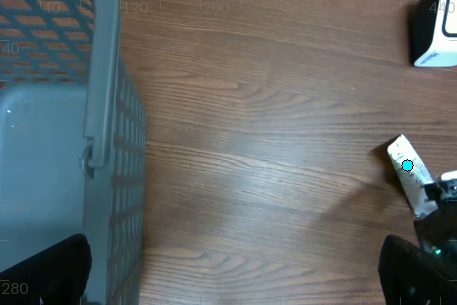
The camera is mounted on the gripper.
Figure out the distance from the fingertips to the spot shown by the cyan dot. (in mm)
Approximately 447 mm.

